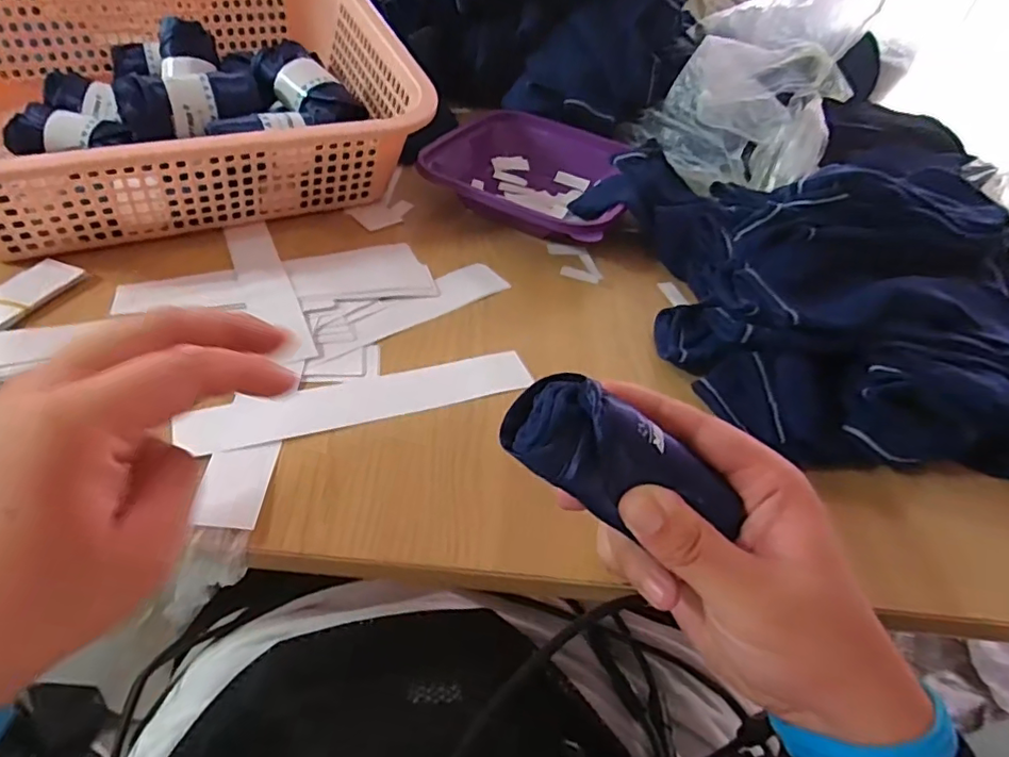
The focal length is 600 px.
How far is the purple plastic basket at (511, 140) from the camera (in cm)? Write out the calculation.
Opposite edges: (422, 150), (622, 214)
Real span ≈ 20.0 cm
Apparent span = sqrt((622 - 422)^2 + (214 - 150)^2) = 210 px
Depth = focal length * real span / apparent span = 600 * 20.0 / 210 = 57.1 cm
